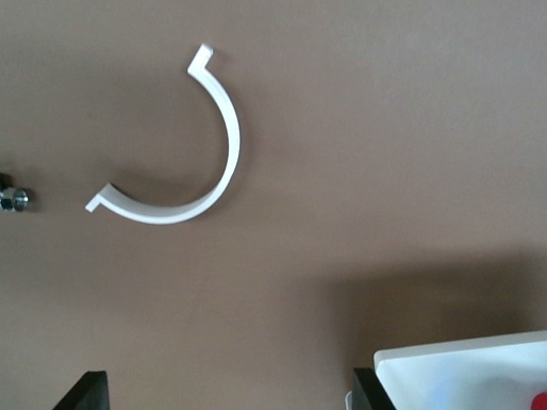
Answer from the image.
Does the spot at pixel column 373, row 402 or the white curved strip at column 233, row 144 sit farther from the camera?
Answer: The white curved strip at column 233, row 144
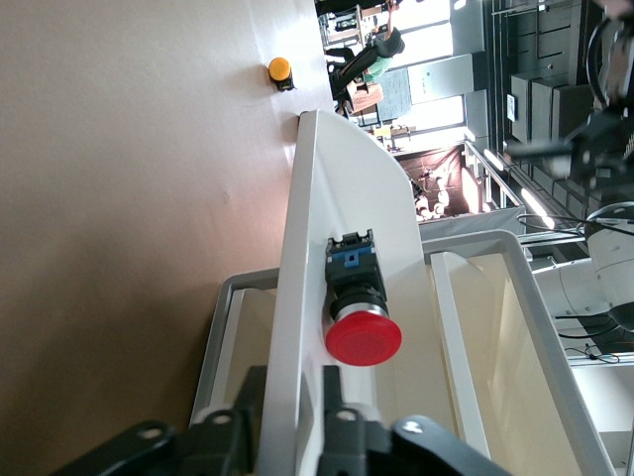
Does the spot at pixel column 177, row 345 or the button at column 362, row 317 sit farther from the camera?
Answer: The spot at pixel column 177, row 345
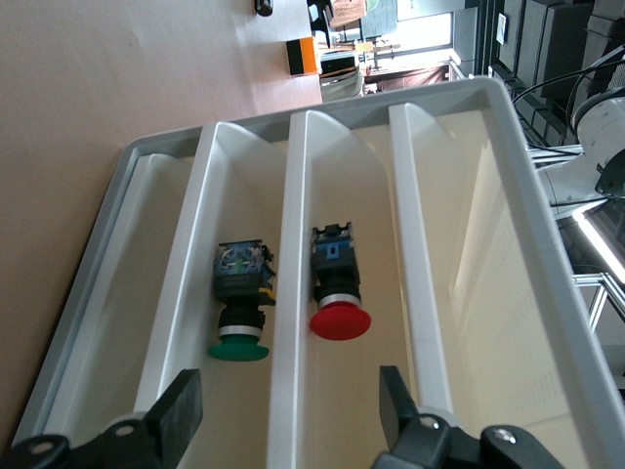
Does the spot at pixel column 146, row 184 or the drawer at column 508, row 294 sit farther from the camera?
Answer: The spot at pixel column 146, row 184
